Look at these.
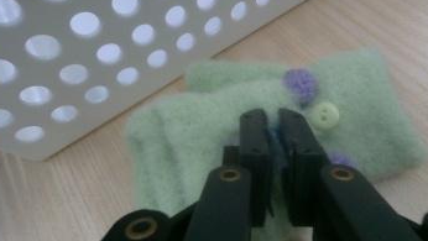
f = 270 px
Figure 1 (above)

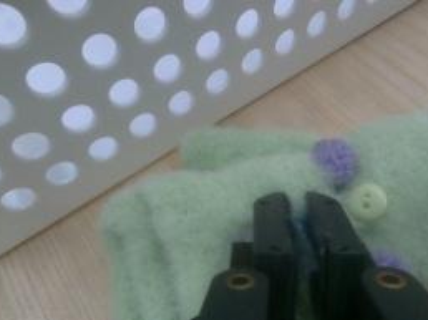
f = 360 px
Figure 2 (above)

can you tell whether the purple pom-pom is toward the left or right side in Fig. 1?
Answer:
right
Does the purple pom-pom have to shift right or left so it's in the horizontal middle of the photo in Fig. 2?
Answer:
left
